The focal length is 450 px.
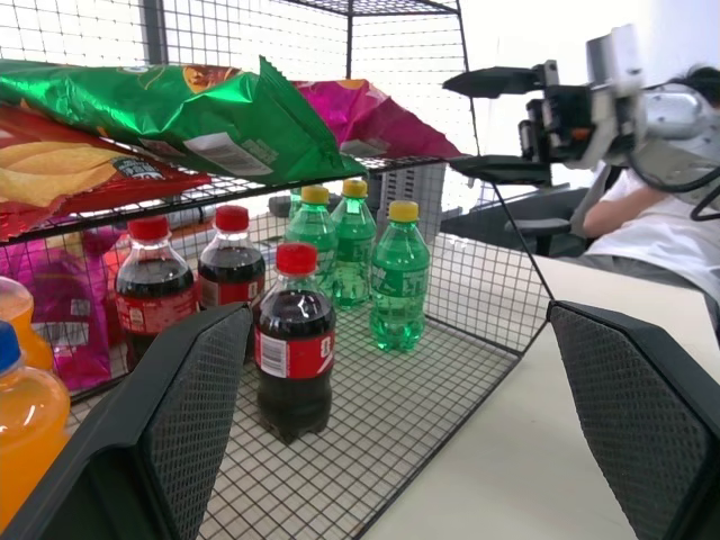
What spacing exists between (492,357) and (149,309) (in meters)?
0.34

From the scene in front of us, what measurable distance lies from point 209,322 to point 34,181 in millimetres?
127

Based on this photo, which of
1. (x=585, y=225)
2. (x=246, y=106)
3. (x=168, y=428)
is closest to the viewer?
(x=168, y=428)

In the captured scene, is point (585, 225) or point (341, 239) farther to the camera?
point (585, 225)

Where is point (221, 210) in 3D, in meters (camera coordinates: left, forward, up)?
(0.117, 0.374, 0.051)

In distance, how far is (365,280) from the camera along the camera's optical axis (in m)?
0.53

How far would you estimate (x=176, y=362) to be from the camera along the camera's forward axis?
0.229 ft

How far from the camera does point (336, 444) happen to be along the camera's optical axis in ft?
1.13

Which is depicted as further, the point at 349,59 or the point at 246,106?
the point at 349,59

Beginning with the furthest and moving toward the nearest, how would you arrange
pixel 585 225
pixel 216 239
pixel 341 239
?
1. pixel 585 225
2. pixel 341 239
3. pixel 216 239

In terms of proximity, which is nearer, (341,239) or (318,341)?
(318,341)

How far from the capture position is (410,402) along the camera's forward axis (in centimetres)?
39.6

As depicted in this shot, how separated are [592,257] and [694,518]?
3.482 feet

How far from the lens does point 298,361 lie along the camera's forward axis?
1.030 feet

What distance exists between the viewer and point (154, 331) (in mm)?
351

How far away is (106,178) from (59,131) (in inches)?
1.71

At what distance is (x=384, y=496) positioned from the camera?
0.989 ft

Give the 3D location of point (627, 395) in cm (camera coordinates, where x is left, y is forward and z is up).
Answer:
(-4.5, 7.5, -2.1)

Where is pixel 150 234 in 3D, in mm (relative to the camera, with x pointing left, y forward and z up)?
(158, 334, 28)

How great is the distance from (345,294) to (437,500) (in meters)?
0.28

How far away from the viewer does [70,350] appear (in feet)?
1.24

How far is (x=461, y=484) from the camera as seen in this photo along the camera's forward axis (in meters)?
0.32

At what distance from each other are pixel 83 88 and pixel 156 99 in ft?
0.10
